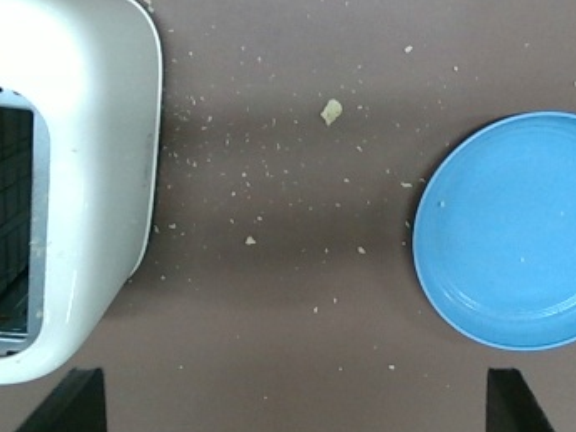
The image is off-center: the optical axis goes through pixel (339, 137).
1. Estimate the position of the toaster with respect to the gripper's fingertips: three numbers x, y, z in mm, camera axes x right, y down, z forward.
[-137, -99, 157]
